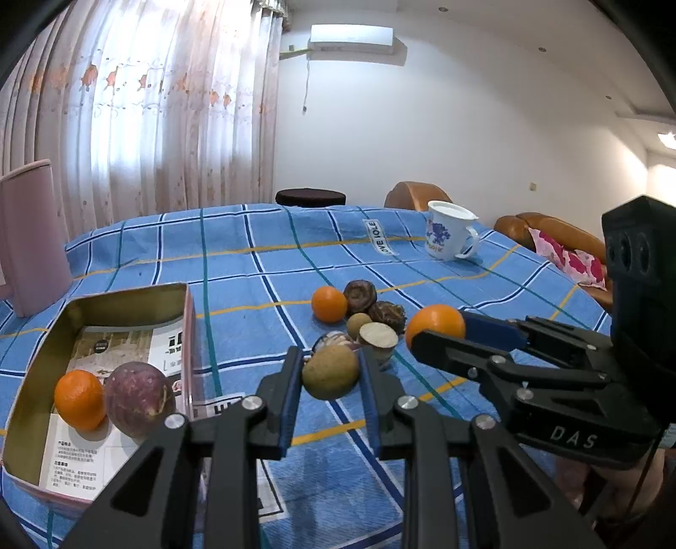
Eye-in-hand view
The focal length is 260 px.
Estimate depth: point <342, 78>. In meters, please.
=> ~1.912 m
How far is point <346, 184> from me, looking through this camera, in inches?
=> ~96.1 in
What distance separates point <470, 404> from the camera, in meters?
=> ~0.171 m
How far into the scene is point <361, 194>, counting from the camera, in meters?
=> ~2.469 m
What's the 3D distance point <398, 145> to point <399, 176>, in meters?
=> ~0.324 m
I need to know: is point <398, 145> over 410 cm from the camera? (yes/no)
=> no
